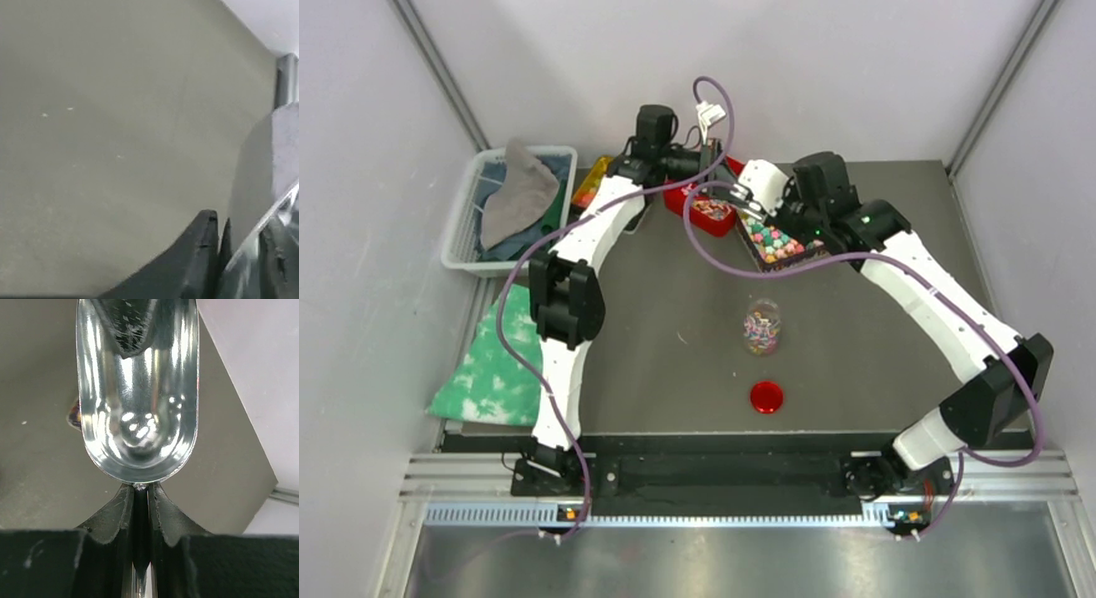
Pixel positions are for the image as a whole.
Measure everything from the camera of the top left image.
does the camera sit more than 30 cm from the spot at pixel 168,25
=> Yep
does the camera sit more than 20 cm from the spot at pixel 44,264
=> Yep
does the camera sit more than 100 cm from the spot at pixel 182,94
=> Nope
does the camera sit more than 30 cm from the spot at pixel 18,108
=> Yep
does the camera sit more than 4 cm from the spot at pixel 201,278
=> Yep
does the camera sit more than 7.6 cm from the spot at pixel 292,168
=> Yep
